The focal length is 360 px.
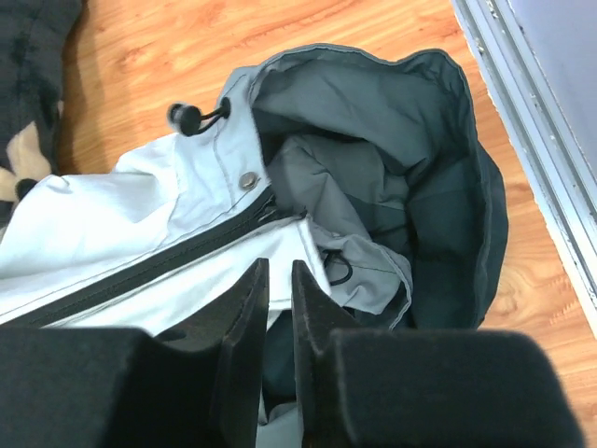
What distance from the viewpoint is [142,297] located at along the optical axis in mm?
226

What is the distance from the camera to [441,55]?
221mm

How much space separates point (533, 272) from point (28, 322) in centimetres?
38.1

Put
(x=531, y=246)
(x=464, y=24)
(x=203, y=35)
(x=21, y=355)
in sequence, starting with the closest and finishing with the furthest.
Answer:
1. (x=21, y=355)
2. (x=531, y=246)
3. (x=464, y=24)
4. (x=203, y=35)

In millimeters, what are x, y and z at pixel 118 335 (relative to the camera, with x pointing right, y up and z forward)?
(-16, -10, 33)

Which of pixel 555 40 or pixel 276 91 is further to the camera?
pixel 555 40

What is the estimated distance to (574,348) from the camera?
285 mm

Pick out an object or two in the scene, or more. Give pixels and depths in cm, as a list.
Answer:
- zipper [139,272]: 22.5 cm
- hood [410,187]: 28.1 cm

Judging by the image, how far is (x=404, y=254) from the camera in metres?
0.285

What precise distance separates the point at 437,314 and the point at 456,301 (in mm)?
16

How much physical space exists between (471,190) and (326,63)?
0.409ft

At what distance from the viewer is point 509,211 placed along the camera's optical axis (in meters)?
0.311

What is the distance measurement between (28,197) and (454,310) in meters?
0.363

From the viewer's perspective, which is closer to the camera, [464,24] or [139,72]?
[464,24]

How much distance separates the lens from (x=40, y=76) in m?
0.393

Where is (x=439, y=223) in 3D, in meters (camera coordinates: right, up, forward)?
(0.098, -0.001, 0.246)

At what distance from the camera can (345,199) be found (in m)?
0.265

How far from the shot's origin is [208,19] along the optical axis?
0.430 m
